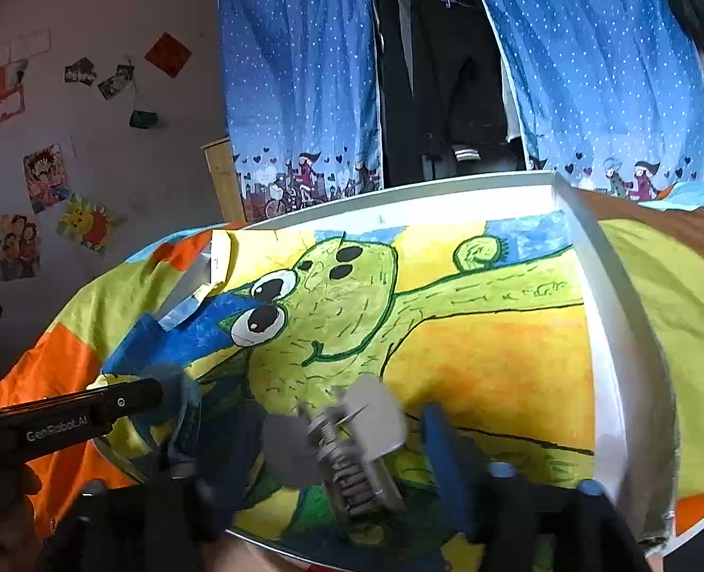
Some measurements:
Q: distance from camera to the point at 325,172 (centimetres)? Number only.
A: 103.1
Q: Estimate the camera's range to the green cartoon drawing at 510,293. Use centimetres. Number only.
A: 17.9
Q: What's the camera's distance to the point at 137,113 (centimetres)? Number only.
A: 157.2
